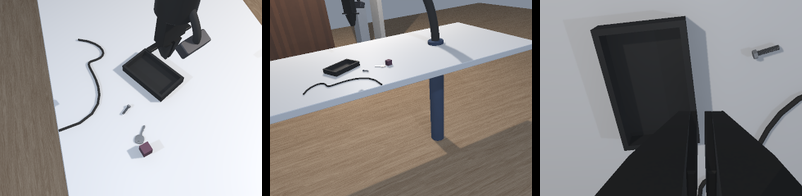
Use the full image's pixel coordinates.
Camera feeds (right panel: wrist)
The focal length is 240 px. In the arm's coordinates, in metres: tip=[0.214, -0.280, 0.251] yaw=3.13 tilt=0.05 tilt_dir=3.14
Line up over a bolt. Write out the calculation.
Bolt: at (764, 51)
Spot straight below the gripper: (691, 19)
Gap right in the image ≈ 0.079 m
Gap up in the image ≈ -0.034 m
Image right, in the arm's axes = (cos(yaw), sin(yaw)) = (cos(3.13), sin(3.13)) = (-1.000, 0.012)
Image up, in the arm's axes = (-sin(yaw), cos(yaw)) = (-0.012, -1.000)
Move = gap right × image right + gap up × image up = 0.079 × (-1.000, 0.012) + (-0.034) × (-0.012, -1.000) = (-0.079, 0.035) m
Target = tip + move = (0.214, -0.280) + (-0.079, 0.035) = (0.135, -0.245) m
Length of the move = √((-0.079)² + 0.035²) = 0.086 m
Lined up before the move (within 0.02 m)? 0.086 ≥ 0.02, so no
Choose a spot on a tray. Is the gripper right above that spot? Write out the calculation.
Tray: at (645, 74)
Spot straight below the gripper: (691, 19)
Gap right in the image ≈ -0.054 m
Gap up in the image ≈ -0.060 m
Image right, in the arm's axes = (cos(yaw), sin(yaw)) = (cos(3.13), sin(3.13)) = (-1.000, 0.012)
Image up, in the arm's axes = (-sin(yaw), cos(yaw)) = (-0.012, -1.000)
Move = gap right × image right + gap up × image up = -0.054 × (-1.000, 0.012) + (-0.060) × (-0.012, -1.000) = (0.055, 0.059) m
Target = tip + move = (0.214, -0.280) + (0.055, 0.059) = (0.269, -0.221) m
Length of the move = √(0.055² + 0.059²) = 0.081 m
Lined up (within 0.02 m)? 0.081 ≥ 0.02, so no
